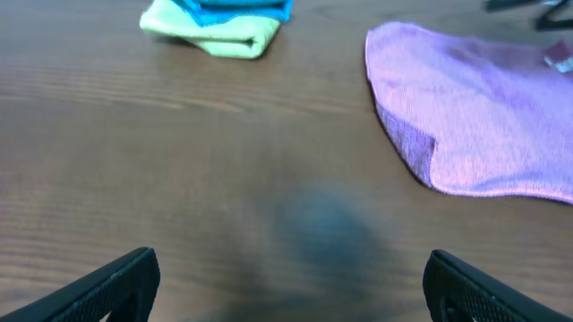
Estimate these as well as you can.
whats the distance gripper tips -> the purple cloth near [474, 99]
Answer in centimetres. 35.8 centimeters
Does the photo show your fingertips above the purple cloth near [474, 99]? no
